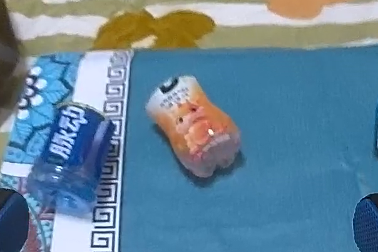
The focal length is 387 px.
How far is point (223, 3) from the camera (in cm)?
82.0
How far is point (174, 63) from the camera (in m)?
0.46
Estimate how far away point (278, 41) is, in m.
0.74
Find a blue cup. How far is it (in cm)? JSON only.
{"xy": [71, 161], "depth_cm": 30.1}
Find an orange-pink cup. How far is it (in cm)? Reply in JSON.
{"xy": [196, 126], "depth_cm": 32.5}
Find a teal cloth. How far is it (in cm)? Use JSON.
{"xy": [259, 232], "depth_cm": 31.7}
